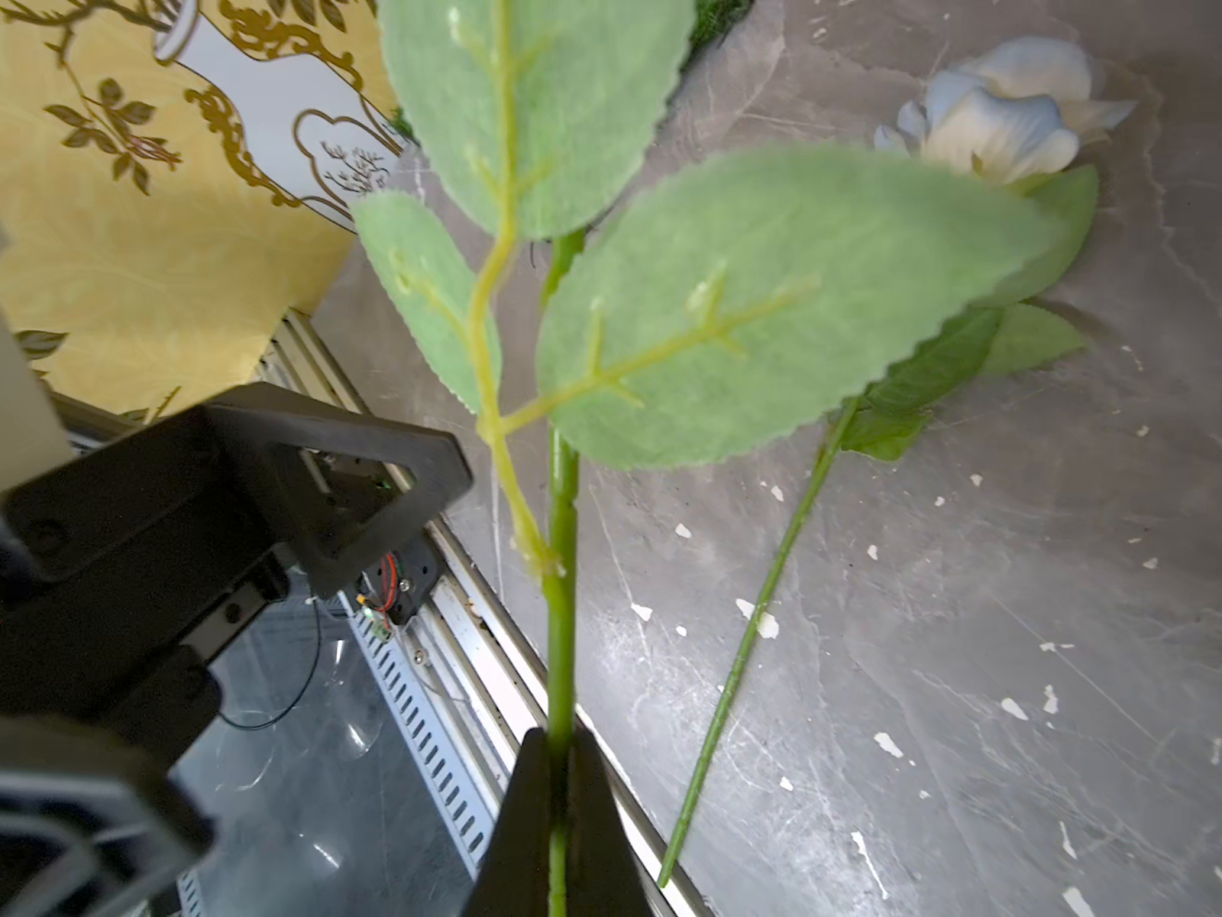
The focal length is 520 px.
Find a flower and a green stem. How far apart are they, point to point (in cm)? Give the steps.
Flower: at (1009, 116), depth ≈ 21.6 cm
Green stem: at (734, 676), depth ≈ 28.5 cm
Gap across the image ≈ 26.2 cm
Depth gap = 28.5 − 21.6 = 6.9 cm
Total distance = √(gap across the image² + depth gap²) = √(26.2² + 6.9²) = 27.1 cm
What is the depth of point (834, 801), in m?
0.257
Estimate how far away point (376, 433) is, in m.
0.136
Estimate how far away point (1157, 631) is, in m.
0.209
